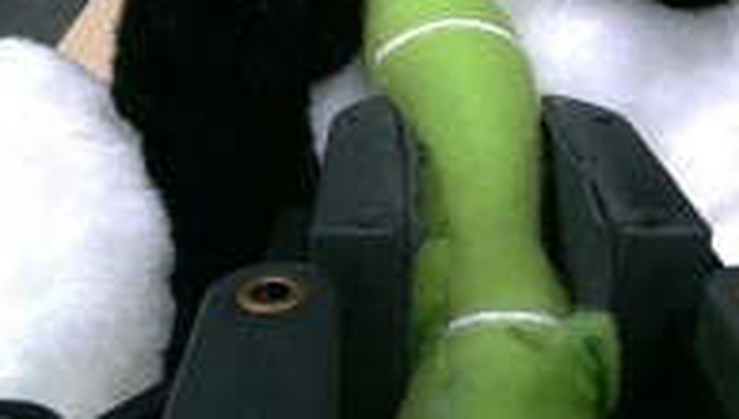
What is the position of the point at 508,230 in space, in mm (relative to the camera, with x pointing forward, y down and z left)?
(84, 2, -14)

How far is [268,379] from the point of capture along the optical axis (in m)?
0.061

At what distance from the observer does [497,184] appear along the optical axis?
0.283 ft

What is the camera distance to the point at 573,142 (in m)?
0.086

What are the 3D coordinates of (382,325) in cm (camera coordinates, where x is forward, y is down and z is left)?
(7.4, 1.0, -0.1)

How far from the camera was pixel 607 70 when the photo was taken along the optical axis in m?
0.106

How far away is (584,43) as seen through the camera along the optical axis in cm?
10.6

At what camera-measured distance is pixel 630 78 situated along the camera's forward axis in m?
0.106

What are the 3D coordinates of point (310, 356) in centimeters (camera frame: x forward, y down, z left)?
(6.3, 1.1, 0.4)

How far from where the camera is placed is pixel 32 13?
1.609 m

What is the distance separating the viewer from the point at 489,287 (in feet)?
0.264

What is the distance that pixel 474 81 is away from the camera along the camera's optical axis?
0.091 metres
